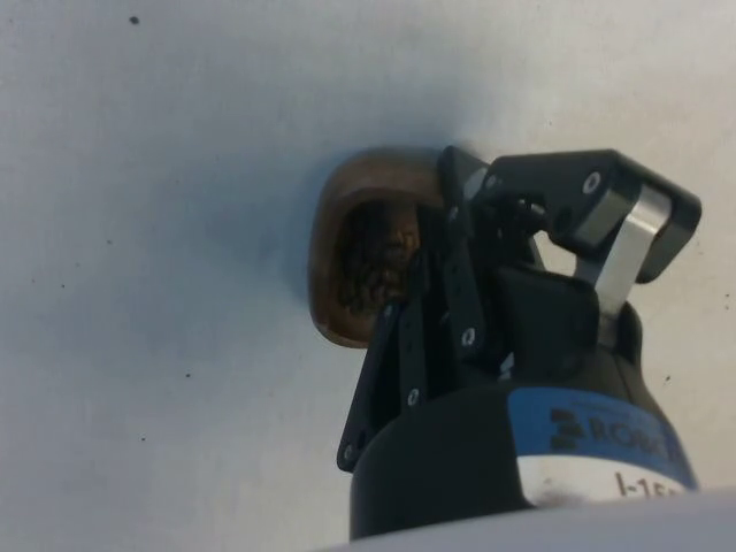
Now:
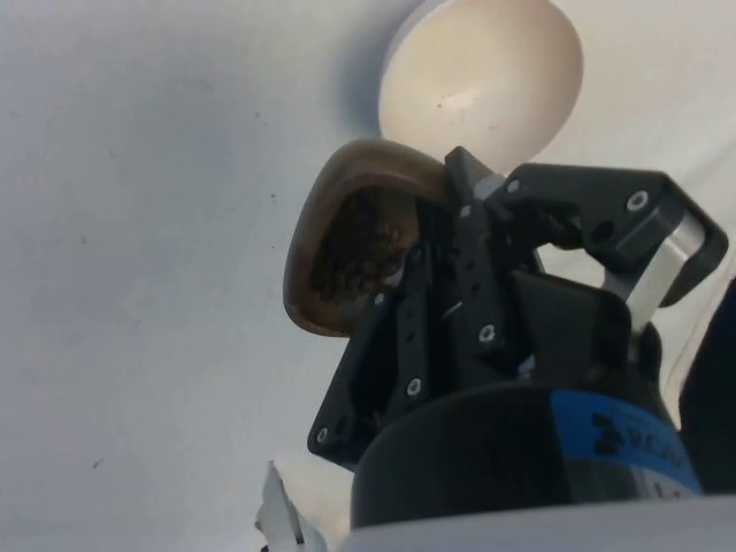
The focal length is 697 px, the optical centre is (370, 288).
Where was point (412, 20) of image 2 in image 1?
out of view
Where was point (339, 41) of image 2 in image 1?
out of view
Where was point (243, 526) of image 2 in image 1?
out of view
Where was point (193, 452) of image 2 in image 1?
out of view
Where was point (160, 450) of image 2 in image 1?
out of view
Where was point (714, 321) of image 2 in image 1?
out of view
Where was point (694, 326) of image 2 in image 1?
out of view
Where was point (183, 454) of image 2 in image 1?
out of view
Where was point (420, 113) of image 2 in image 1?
out of view
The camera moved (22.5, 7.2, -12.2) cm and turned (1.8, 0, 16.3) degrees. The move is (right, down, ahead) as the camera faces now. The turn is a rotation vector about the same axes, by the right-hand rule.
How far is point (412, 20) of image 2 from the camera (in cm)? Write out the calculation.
Match in image 1: out of view, so can't triangulate
Depth: about 36.2 cm
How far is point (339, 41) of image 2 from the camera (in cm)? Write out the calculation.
Match in image 1: out of view, so can't triangulate
Depth: about 40.9 cm
